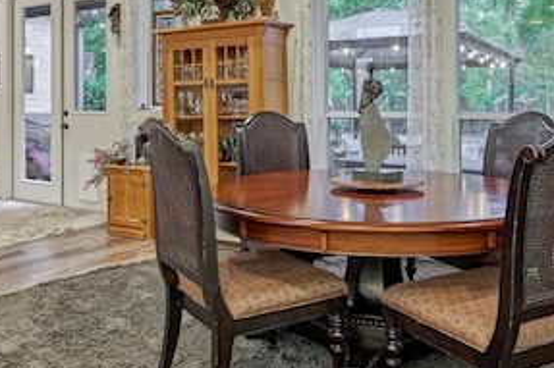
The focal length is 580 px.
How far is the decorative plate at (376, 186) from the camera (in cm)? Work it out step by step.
Endpoints: (331, 184), (422, 187)
True size ≈ 34.6 cm
Size in pixels = √((422 - 331)² + (187 - 184)²) = 91 px
Distance from the camera = focal length × true size / size in pixels = 580 × 34.6 / 91 = 220.5 cm
